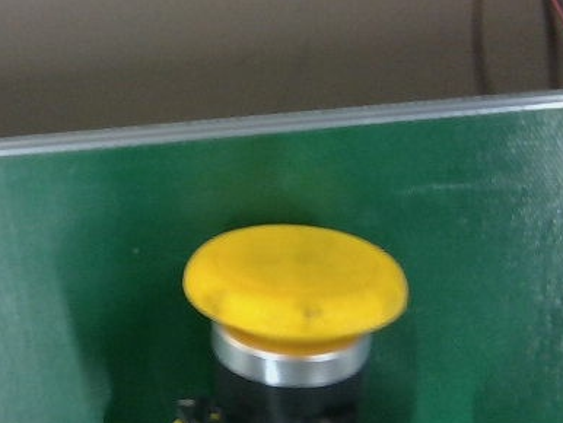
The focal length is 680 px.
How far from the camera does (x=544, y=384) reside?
0.517ft

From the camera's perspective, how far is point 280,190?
0.456ft

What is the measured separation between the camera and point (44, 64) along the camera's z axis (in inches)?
7.54

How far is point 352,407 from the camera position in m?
0.13

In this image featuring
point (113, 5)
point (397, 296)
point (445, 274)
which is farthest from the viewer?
point (113, 5)

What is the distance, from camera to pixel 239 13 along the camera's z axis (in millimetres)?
196

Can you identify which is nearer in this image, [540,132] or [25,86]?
[540,132]

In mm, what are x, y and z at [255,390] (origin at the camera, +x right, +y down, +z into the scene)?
(-5, 33, 124)

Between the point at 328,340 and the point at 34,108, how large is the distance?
0.12 meters

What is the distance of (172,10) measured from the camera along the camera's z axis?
19.4 centimetres

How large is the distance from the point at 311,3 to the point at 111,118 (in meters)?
0.07

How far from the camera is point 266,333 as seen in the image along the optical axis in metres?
0.12

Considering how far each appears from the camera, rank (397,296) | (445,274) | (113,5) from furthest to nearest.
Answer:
(113,5), (445,274), (397,296)

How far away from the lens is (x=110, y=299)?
13.9cm

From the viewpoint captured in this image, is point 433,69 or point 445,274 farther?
point 433,69

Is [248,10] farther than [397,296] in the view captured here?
Yes

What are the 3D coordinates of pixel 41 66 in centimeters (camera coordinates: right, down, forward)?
(-6.9, -4.2, 19.2)

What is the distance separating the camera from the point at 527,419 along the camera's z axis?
6.25 inches

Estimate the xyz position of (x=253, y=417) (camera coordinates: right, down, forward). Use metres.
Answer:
(-0.005, 0.039, 0.126)

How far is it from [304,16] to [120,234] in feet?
0.31

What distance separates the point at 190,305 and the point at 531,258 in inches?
2.92

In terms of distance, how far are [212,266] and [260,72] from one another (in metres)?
0.09
